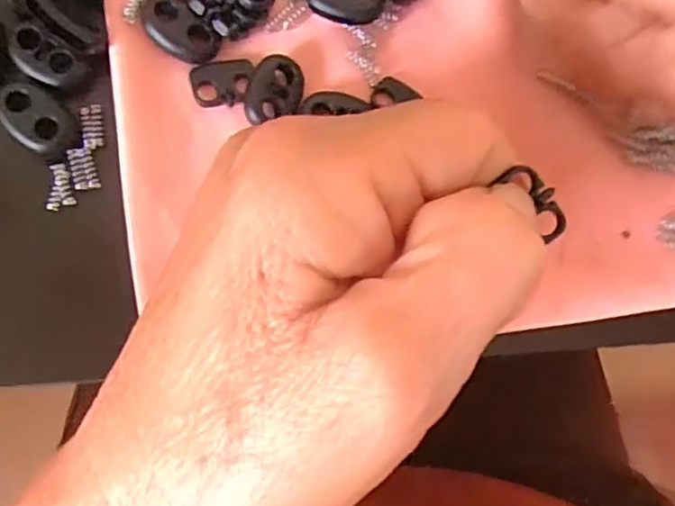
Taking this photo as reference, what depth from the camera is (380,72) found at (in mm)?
187

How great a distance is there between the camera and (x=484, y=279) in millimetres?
106

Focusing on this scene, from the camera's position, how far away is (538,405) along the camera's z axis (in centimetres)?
37.5

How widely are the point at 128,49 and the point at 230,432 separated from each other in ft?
0.38

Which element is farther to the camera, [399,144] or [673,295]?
[673,295]

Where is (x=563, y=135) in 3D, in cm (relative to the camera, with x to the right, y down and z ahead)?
(6.6, -3.4, 19.1)

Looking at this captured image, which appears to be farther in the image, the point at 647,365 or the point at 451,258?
the point at 647,365

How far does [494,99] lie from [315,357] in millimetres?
117

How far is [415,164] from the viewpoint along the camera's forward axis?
118 mm

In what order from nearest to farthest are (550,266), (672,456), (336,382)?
1. (336,382)
2. (550,266)
3. (672,456)

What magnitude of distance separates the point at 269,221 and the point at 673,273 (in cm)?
13.7

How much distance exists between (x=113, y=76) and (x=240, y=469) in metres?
0.12

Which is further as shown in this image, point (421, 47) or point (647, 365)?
point (647, 365)

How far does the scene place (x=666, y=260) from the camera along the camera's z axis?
7.55 inches

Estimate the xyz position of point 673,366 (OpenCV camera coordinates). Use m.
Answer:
(0.566, 0.192, 1.108)

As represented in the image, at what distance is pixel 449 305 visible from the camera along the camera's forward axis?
0.10 m

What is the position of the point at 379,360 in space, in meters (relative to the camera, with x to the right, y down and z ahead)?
(0.006, 0.016, 0.101)

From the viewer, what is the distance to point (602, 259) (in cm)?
19.0

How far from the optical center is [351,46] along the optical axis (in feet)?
0.61

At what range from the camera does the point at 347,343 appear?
0.333 ft

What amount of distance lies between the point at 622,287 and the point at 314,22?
116 mm

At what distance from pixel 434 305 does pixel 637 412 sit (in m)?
1.16

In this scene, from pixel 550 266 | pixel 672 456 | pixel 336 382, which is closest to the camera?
pixel 336 382
